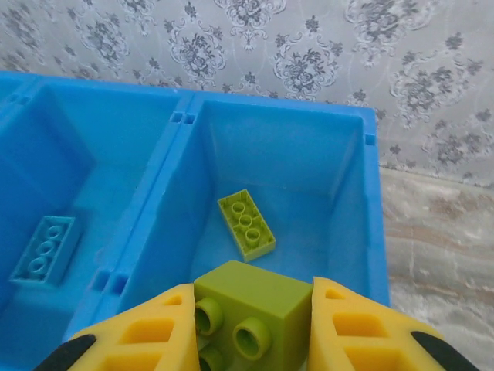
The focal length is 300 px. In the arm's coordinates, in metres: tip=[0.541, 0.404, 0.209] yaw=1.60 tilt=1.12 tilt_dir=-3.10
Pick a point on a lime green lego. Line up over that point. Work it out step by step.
Lime green lego: at (252, 309)
Spot straight below the gripper: (251, 300)
Offset right in the image: about 0.001 m
Offset up in the image: about -0.008 m
Image right, in the arm's axes = (cos(yaw), sin(yaw)) = (cos(1.60), sin(1.60)) = (-0.029, 1.000)
Image up, in the arm's axes = (-sin(yaw), cos(yaw)) = (-1.000, -0.029)
Move = offset right * image right + offset up * image up = 0.001 * (-0.029, 1.000) + (-0.008) * (-1.000, -0.029) = (0.008, 0.001) m
New position = tip + move = (0.541, 0.404) + (0.008, 0.001) = (0.549, 0.405) m
Length of the move = sqrt(0.008^2 + 0.001^2) = 0.008 m
Lined up to begin with (within 0.02 m)? 0.008 < 0.02, so yes
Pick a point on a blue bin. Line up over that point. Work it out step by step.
Blue bin: at (136, 161)
Spot straight below the gripper: (251, 300)
Offset right in the image: about -0.131 m
Offset up in the image: about 0.204 m
Image right, in the arm's axes = (cos(yaw), sin(yaw)) = (cos(1.60), sin(1.60)) = (-0.029, 1.000)
Image up, in the arm's axes = (-sin(yaw), cos(yaw)) = (-1.000, -0.029)
Move = offset right * image right + offset up * image up = -0.131 * (-0.029, 1.000) + 0.204 * (-1.000, -0.029) = (-0.200, -0.137) m
New position = tip + move = (0.541, 0.404) + (-0.200, -0.137) = (0.341, 0.267) m
Length of the move = sqrt((-0.200)^2 + (-0.137)^2) = 0.242 m
Lined up to begin with (within 0.02 m)? 0.242 >= 0.02, so no
